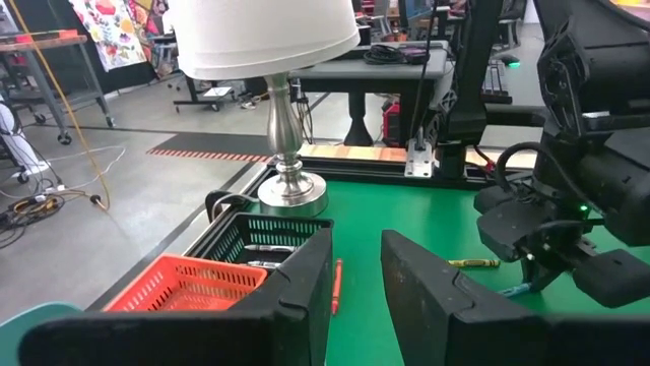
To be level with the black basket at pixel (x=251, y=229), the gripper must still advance 35.7 centimeters.
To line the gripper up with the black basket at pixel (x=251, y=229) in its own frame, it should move 12.9 centimeters to the left and 18.0 centimeters down.
